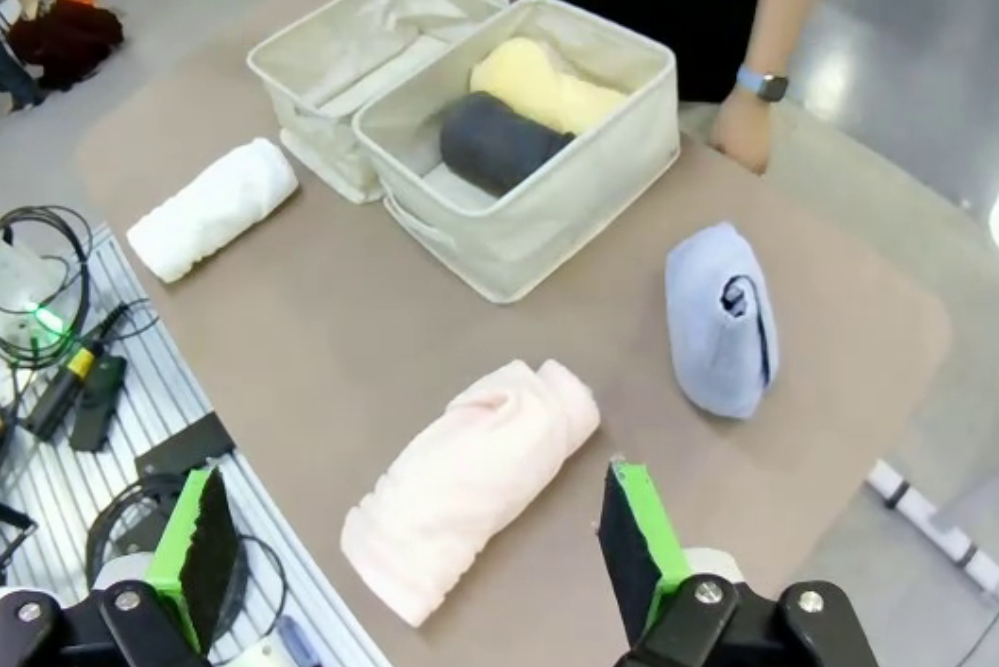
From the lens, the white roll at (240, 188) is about 31.0 inches away.
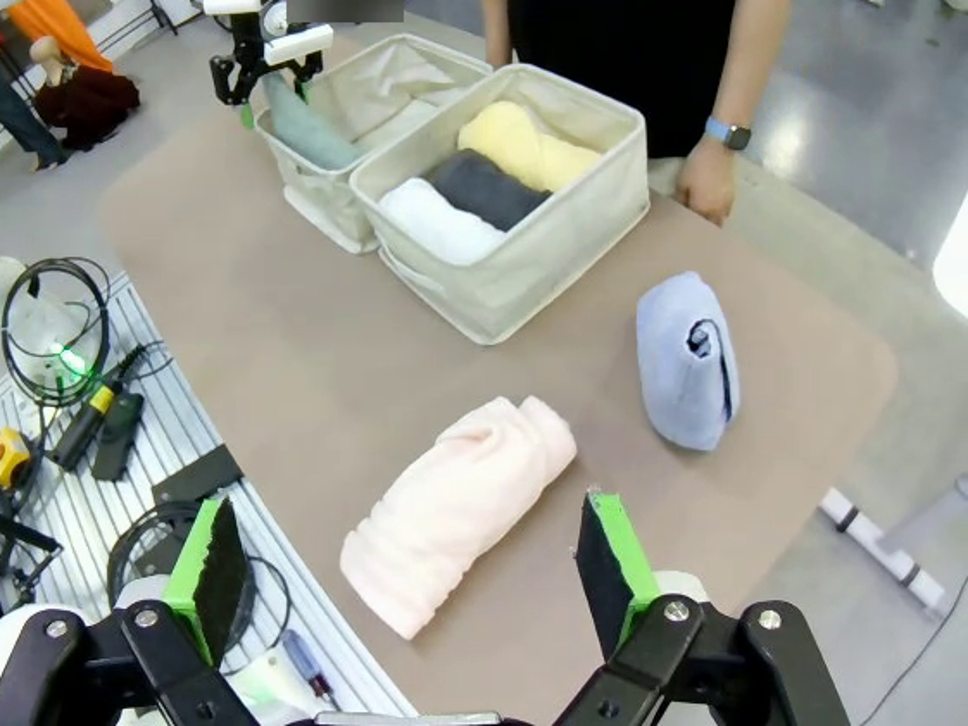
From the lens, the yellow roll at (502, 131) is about 28.4 inches away.
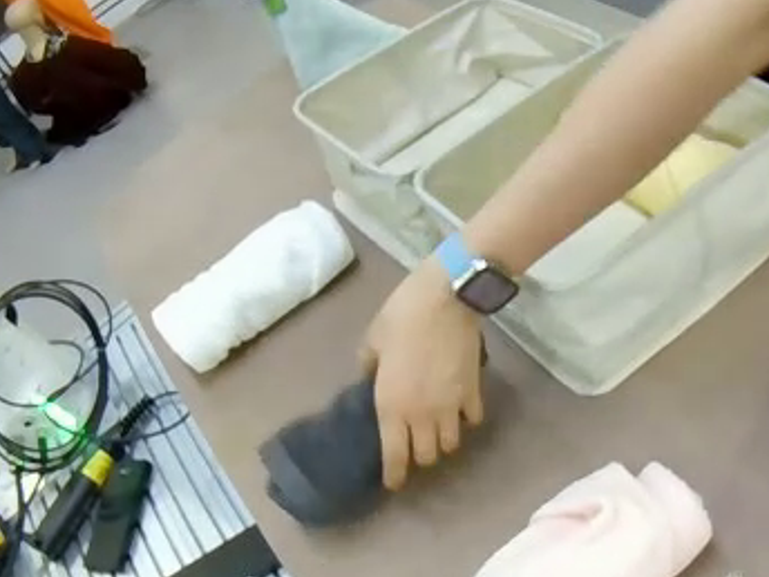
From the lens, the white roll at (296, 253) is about 31.1 inches away.
